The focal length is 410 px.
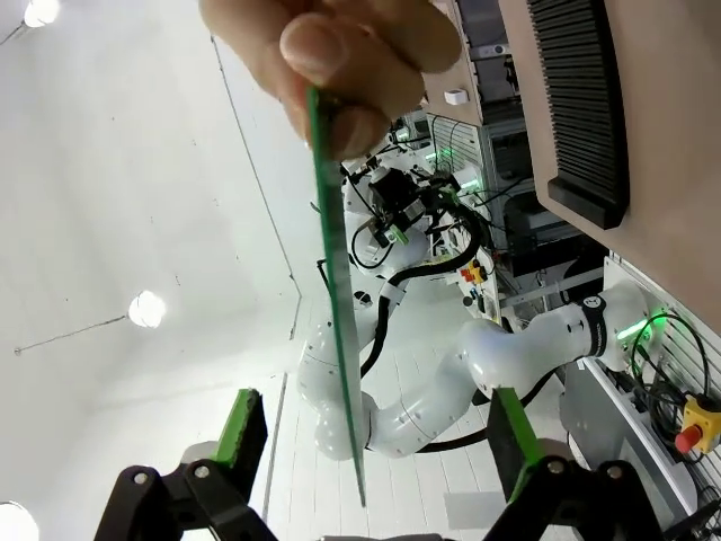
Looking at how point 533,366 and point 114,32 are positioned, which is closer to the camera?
point 533,366

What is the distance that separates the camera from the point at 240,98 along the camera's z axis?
4.257 meters

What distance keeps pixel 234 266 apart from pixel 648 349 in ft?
16.970

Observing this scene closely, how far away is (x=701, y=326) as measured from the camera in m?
0.514

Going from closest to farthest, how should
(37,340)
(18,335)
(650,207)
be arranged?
(650,207) → (18,335) → (37,340)

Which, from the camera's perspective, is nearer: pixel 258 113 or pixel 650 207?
pixel 650 207

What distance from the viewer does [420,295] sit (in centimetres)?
500.3

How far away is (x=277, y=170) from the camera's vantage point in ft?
15.629

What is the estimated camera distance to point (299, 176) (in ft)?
15.862

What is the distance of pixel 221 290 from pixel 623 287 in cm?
534.7

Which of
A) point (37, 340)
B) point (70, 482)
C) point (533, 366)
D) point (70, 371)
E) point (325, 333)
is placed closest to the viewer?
point (533, 366)

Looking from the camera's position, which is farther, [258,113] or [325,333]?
[258,113]

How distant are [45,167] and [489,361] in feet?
19.263

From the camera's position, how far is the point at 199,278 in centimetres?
530.7

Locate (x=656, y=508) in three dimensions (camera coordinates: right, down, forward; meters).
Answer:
(0.646, 0.505, 0.614)

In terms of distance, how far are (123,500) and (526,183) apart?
188.1 cm

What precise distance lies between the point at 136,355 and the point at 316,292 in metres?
2.813

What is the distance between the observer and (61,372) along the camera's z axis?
401.4cm

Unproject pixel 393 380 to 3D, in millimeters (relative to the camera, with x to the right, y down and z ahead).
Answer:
(301, 969, 3806)

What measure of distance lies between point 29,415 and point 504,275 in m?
4.990

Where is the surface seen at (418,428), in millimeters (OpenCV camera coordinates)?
(109, 291, 749)

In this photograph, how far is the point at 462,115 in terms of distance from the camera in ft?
5.542

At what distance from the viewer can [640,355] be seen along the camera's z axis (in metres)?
0.704
